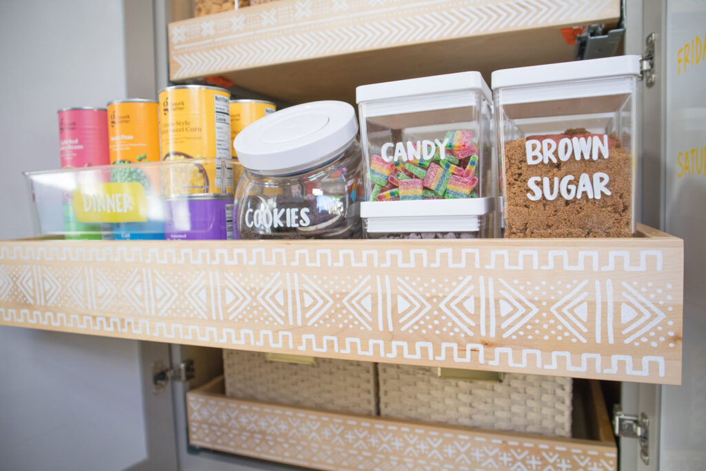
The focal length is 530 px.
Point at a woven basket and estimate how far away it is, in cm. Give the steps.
Position in the image: (478, 401)
Opposite edges: (380, 390), (569, 409)
Size in the image = √((569 - 380)² + (409 - 390)²) = 190 px
Real size ≈ 23.0 cm
Distance = focal length × real size / size in the image = 530 × 23.0 / 190 = 64.2 cm
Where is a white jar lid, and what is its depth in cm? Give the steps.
Position in the image: (296, 136)
Opposite edges: (237, 154), (356, 119)
Size in the image = √((356 - 237)² + (154 - 119)²) = 124 px
Real size ≈ 12.2 cm
Distance = focal length × real size / size in the image = 530 × 12.2 / 124 = 52.1 cm
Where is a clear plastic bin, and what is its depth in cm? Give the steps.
Position in the image: (135, 201)
Opposite edges: (33, 201), (232, 199)
Size in the image = √((232 - 33)² + (201 - 199)²) = 199 px
Real size ≈ 22.4 cm
Distance = focal length × real size / size in the image = 530 × 22.4 / 199 = 59.7 cm
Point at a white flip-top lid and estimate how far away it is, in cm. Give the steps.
Position in the image: (567, 71)
Opposite edges: (491, 80), (639, 64)
Size in the image = √((639 - 491)² + (80 - 64)²) = 149 px
Real size ≈ 12.3 cm
Distance = focal length × real size / size in the image = 530 × 12.3 / 149 = 43.8 cm
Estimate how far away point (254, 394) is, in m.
0.775
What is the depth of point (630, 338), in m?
0.399
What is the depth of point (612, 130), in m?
0.448
